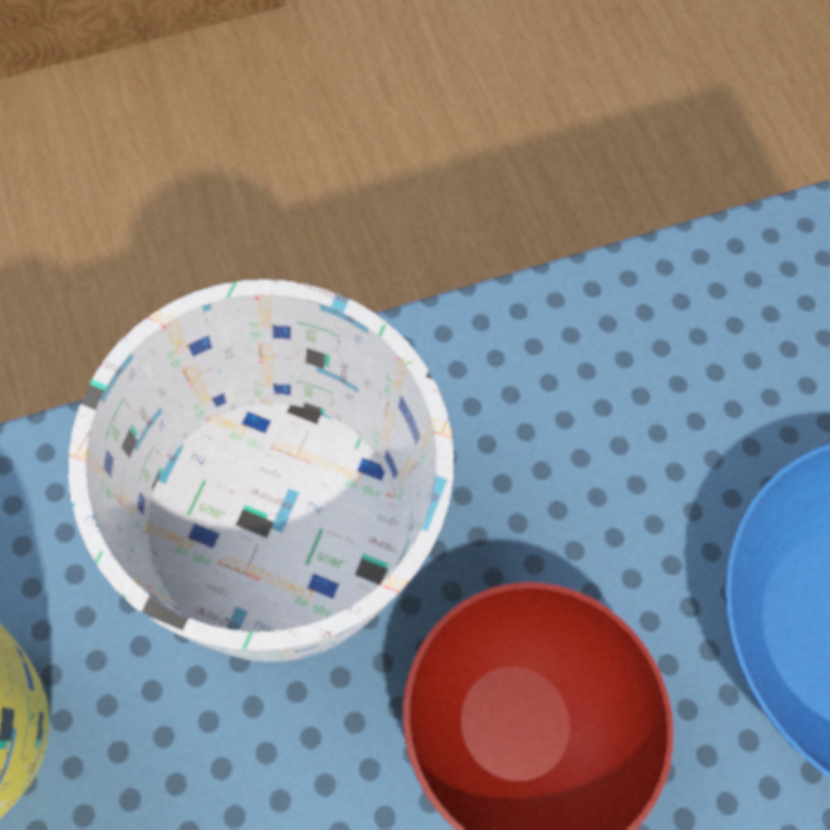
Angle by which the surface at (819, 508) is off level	48°
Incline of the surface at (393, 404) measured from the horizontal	87°
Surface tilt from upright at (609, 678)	35°
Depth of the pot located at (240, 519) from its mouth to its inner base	9 cm
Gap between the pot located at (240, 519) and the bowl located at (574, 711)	2 cm
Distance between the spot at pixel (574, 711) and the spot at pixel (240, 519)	15 cm
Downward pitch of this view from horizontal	71°
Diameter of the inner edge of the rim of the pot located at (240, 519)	11 cm
